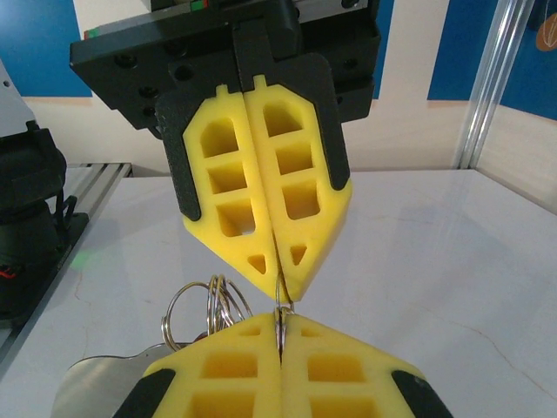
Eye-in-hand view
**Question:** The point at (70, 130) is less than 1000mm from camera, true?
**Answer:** yes

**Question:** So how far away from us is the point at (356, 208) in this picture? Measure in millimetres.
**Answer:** approximately 541mm

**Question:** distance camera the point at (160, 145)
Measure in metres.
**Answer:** approximately 0.663m

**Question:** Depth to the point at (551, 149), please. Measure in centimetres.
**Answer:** approximately 59.1cm

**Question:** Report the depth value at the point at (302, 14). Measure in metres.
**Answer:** approximately 0.111m

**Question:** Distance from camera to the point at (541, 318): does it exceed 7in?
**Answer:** yes

